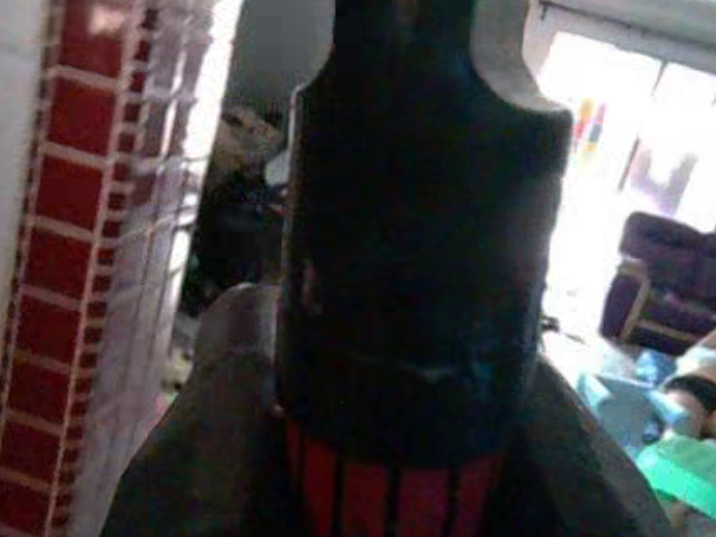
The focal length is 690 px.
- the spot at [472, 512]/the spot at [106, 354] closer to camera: The spot at [472, 512]
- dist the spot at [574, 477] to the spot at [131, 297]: 18.0 inches
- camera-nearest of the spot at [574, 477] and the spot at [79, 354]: The spot at [574, 477]
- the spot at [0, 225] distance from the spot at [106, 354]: 4.3 inches
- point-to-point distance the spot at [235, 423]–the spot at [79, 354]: 16.7 inches
